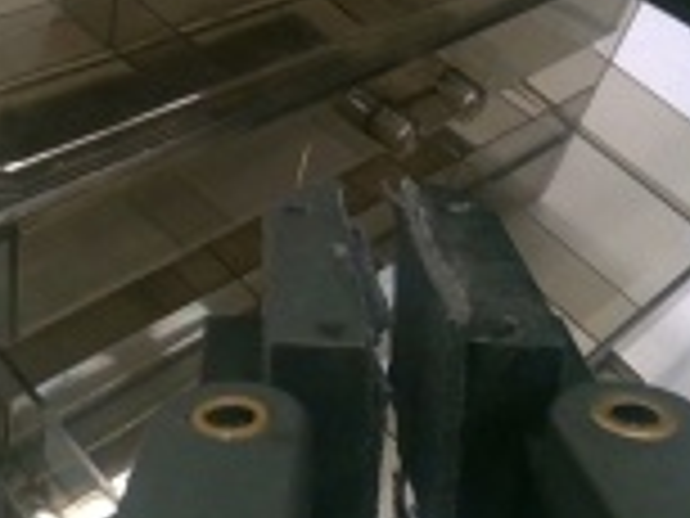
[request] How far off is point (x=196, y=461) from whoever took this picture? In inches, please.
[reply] 2.7
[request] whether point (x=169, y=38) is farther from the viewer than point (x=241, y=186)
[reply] yes
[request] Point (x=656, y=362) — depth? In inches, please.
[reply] 12.4
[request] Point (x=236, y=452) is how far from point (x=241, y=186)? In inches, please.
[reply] 5.1
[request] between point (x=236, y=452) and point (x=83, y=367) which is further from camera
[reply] point (x=83, y=367)
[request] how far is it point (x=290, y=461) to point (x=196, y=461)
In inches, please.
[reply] 0.3
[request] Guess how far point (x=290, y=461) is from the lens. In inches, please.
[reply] 2.7
